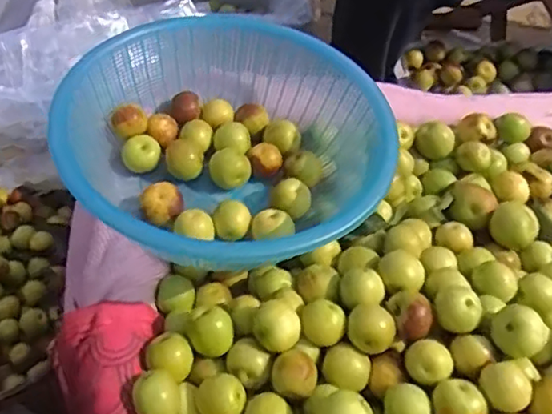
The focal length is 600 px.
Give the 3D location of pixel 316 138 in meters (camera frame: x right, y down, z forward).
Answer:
(0.040, -0.068, 0.597)

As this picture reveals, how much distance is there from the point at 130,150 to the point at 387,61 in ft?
1.559

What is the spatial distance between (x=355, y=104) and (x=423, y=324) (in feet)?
0.676

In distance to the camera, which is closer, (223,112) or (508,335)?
(508,335)

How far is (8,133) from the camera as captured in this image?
86.2 cm

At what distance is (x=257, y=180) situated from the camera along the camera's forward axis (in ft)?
1.843

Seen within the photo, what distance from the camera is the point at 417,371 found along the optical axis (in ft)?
1.471

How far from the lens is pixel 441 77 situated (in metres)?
0.932

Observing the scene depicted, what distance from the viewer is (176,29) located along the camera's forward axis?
559 mm

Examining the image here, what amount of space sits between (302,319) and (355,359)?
48 mm

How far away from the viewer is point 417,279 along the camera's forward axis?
1.615 ft

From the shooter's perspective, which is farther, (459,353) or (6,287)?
(6,287)

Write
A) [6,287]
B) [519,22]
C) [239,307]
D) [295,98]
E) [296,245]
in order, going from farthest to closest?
[519,22] → [6,287] → [295,98] → [239,307] → [296,245]

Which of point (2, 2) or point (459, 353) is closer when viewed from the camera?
point (459, 353)

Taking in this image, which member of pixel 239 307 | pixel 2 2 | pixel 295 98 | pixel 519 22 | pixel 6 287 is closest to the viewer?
pixel 239 307

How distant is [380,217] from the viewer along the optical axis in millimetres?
549

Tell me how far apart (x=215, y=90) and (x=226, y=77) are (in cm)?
1.9

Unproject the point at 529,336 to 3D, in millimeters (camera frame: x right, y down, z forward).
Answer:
(171, 86, 442)

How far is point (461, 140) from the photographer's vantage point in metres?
0.641

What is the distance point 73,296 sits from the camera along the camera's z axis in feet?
1.647

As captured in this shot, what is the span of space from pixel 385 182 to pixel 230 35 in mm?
228

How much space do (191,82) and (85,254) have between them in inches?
8.05

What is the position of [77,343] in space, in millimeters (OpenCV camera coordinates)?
(-151, 103, 462)
